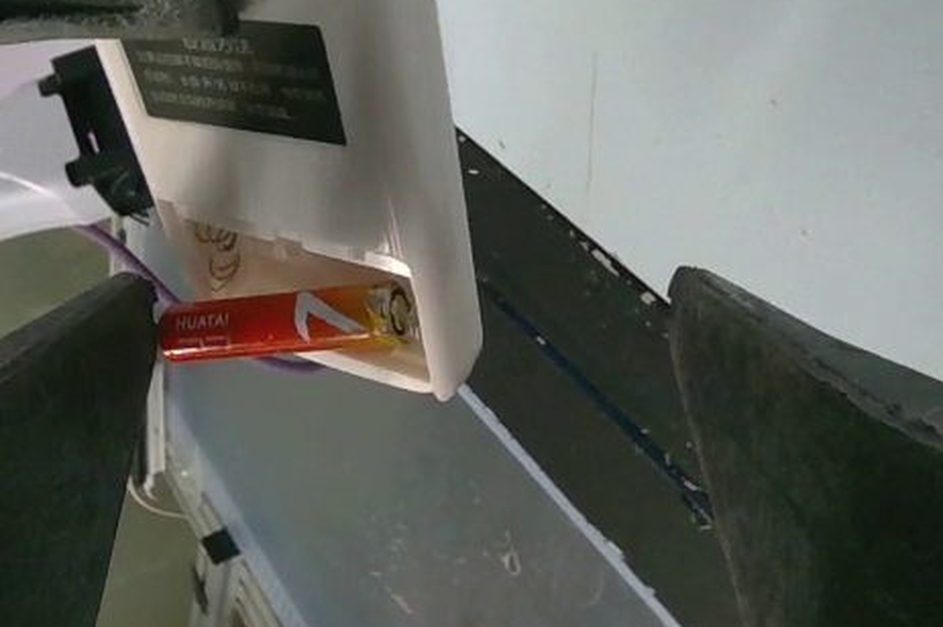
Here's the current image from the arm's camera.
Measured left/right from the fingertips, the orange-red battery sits 11 mm left.
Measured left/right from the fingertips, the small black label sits 21 mm left.
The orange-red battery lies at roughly 138 mm from the camera.
